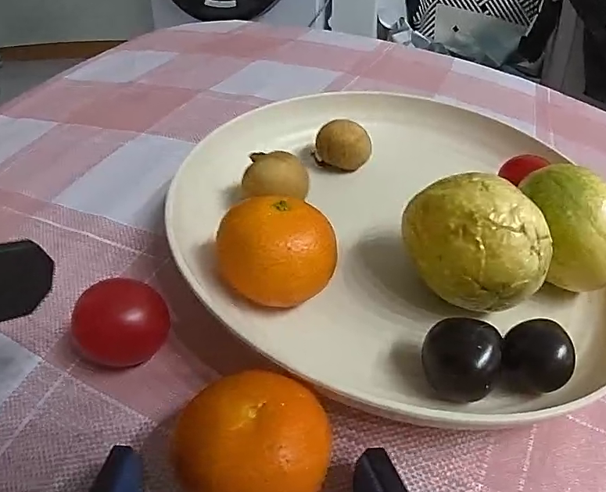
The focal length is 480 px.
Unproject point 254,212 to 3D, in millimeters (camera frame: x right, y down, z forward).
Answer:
(-15, -11, 155)

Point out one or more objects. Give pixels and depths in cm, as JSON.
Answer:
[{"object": "plate", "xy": [381, 404], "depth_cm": 11.5}]

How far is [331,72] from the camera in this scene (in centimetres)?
36.0

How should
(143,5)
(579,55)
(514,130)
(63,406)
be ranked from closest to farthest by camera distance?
(63,406) < (514,130) < (579,55) < (143,5)

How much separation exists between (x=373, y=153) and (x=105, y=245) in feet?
0.457

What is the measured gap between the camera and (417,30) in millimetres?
1652

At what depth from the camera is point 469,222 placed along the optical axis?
141mm

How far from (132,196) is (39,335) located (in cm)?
9.0

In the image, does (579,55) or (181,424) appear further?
(579,55)

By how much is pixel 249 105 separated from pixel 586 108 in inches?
11.61

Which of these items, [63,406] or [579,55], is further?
[579,55]

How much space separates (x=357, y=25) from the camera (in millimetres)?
1381

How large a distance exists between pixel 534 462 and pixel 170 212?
15.0 cm

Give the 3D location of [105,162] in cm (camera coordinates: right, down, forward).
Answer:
(-10.8, -5.0, 25.1)

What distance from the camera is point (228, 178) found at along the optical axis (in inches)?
8.39

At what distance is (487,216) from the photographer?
0.139 meters

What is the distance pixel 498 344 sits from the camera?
133mm

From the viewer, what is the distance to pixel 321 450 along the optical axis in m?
0.108
